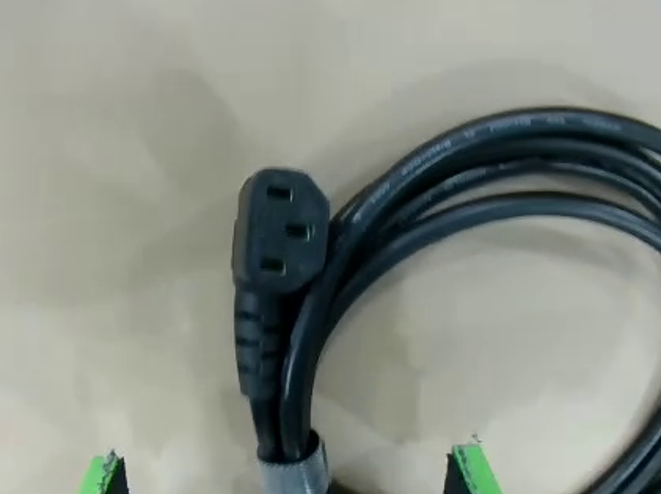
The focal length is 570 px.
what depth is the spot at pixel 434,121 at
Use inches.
5.5 in
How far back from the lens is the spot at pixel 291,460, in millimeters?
135 mm
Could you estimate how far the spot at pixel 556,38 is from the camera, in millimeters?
138 mm
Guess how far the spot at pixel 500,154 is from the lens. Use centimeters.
13.4 cm
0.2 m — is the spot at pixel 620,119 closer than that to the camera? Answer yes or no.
Yes
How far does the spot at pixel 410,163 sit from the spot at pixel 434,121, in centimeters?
1.8 cm
